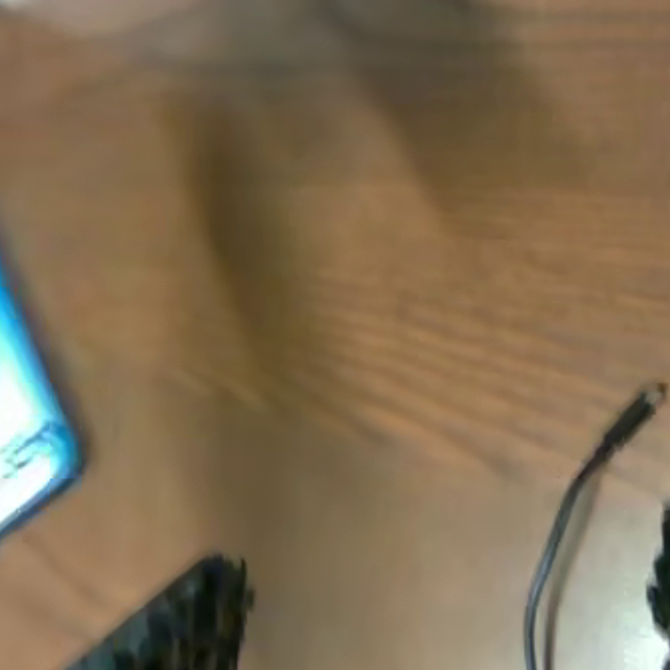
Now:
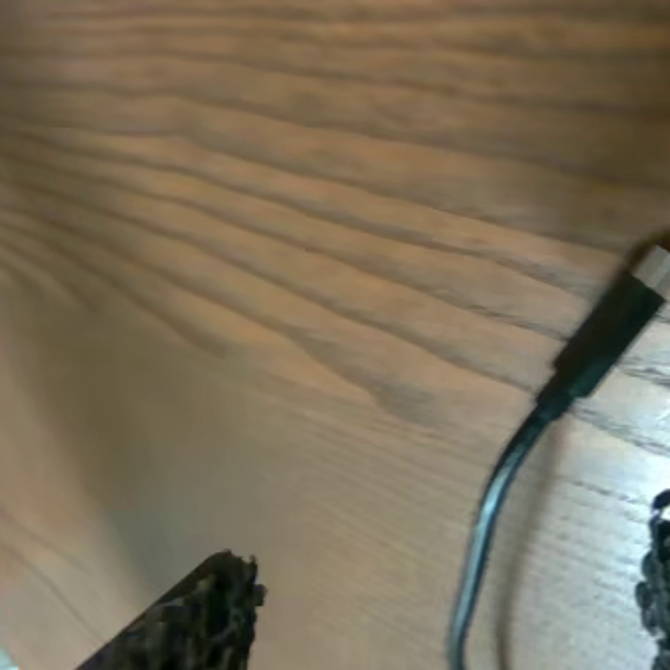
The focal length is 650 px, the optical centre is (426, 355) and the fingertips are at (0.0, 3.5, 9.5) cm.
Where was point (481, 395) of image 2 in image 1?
[555, 464]
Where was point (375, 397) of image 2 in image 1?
[491, 468]
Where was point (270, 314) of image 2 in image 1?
[429, 419]
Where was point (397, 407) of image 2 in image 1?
[504, 474]
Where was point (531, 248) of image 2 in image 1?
[591, 388]
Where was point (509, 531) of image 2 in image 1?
[566, 545]
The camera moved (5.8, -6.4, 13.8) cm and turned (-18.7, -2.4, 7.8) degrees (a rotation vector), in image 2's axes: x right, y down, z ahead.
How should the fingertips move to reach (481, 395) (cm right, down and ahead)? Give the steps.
In image 1: (555, 464)
Lens distortion: small
Corrected for the turn = (555, 464) rotated by (18.7, 2.4, -7.8) degrees = (583, 230)
Disparity in y = 230 - 395 = -165 px
Pixels from centre = 230 - 355 = -125 px
Depth = (focal length * move down - pixels from centre * move ahead) / disparity = (650 * (-6.4) - (-125) * 13.8) / (-165) = (-4160 - (-1725)) / (-165) = -2435 / (-165) = 14.8 cm
Right of the camera = (x - centre x) * depth / focal length = (481 - 426) * 14.8 / 650 = 1.3 cm
Down from the camera = (y - centre y) * depth / focal length = (395 - 355) * 14.8 / 650 = 0.9 cm
From the fingertips = (right, down, depth) - fingertips = (1.3, 0.9, 14.8) - (0.0, 3.5, 9.5) = (1.3, -2.6, 5.3) cm
Between the fingers? no
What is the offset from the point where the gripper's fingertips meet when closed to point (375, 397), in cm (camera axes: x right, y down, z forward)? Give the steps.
In image 1: (491, 468)
Lens distortion: small
Corrected for the turn = (491, 468) rotated by (18.7, 2.4, -7.8) degrees = (519, 243)
Disparity in y = 243 - 397 = -154 px
Pixels from centre = 243 - 355 = -112 px
Depth = (focal length * move down - pixels from centre * move ahead) / disparity = (650 * (-6.4) - (-112) * 13.8) / (-154) = (-4160 - (-1545.6)) / (-154) = -2614.4 / (-154) = 17.0 cm
Right of the camera = (x - centre x) * depth / focal length = (375 - 426) * 17.0 / 650 = -1.3 cm
Down from the camera = (y - centre y) * depth / focal length = (397 - 355) * 17.0 / 650 = 1.1 cm
From the fingertips = (right, down, depth) - fingertips = (-1.3, 1.1, 17.0) - (0.0, 3.5, 9.5) = (-1.3, -2.4, 7.5) cm
Between the fingers? no
